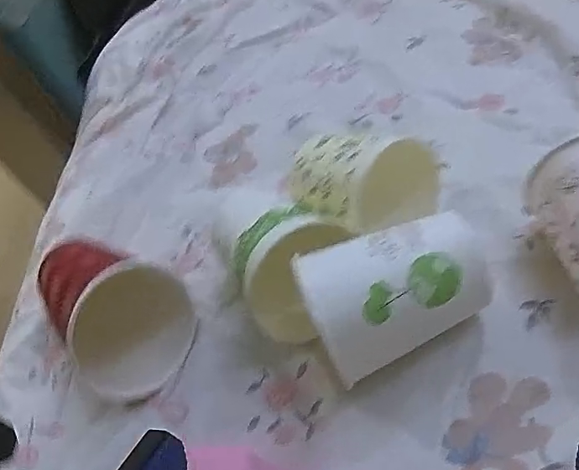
### For my depth test, please say which of the spot at (137, 126) and the spot at (11, 348) is the farther object.
the spot at (137, 126)

### Roughly how far is the spot at (49, 439) from the spot at (11, 348) in the actual scene?
~9.8 centimetres

### Guess how far the spot at (91, 291) is from the lens.
~26.9 centimetres

### Camera-to-spot at (535, 326) range?
~23.6 centimetres

### Would you say the spot at (9, 439) or the spot at (205, 405) is farther from the camera?
the spot at (205, 405)

### Judging from the image, how far is the spot at (535, 326) from the spot at (205, 405)?
~19.2 centimetres

### depth from camera for the spot at (49, 439)
~31.0 centimetres

